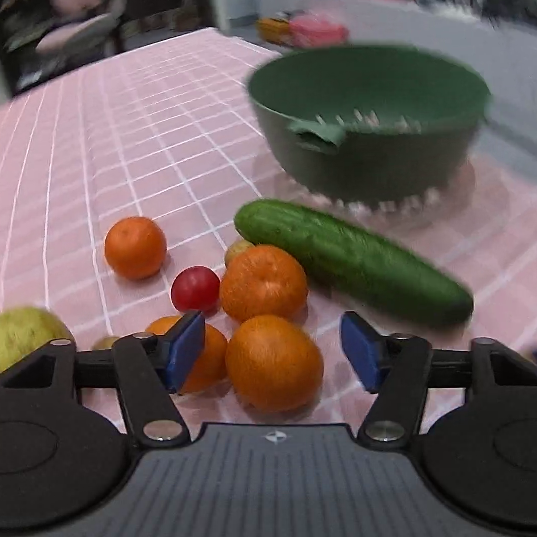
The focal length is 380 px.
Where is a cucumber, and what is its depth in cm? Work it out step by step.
Location: (344, 256)
Opposite edges: (341, 290), (368, 231)
Apparent span = sqrt((368 - 341)^2 + (290 - 231)^2) = 65 px
True span ≈ 3.5 cm
Distance from the camera = focal length * true span / apparent span = 380 * 3.5 / 65 = 20.5 cm
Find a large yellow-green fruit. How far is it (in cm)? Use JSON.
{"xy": [10, 334], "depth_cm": 15.4}
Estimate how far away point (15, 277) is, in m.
0.268
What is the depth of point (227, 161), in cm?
35.5
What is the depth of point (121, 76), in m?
0.660
